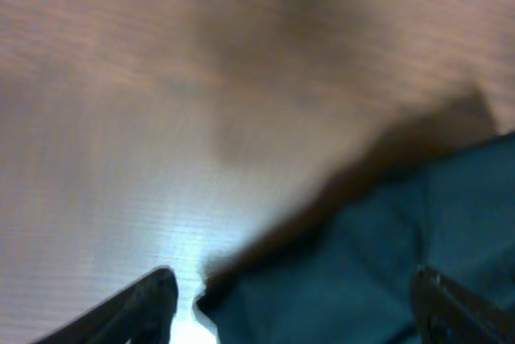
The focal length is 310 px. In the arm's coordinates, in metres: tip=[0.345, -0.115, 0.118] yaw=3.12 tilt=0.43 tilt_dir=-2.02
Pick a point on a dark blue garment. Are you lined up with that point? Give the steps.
Dark blue garment: at (448, 215)
Spot straight below the gripper: (259, 208)
Gap right in the picture: about 0.108 m
Gap up in the picture: about 0.003 m
Picture right, in the arm's axes = (cos(yaw), sin(yaw)) = (cos(3.12), sin(3.12)) = (-1.000, 0.022)
Picture up, in the arm's axes = (-sin(yaw), cos(yaw)) = (-0.022, -1.000)
Move = gap right * picture right + gap up * picture up = 0.108 * (-1.000, 0.022) + 0.003 * (-0.022, -1.000) = (-0.108, -0.001) m
Goal = tip + move = (0.345, -0.115) + (-0.108, -0.001) = (0.237, -0.116) m
Length of the move = sqrt((-0.108)^2 + (-0.001)^2) = 0.108 m
Lined up (within 0.02 m)? 0.108 >= 0.02, so no
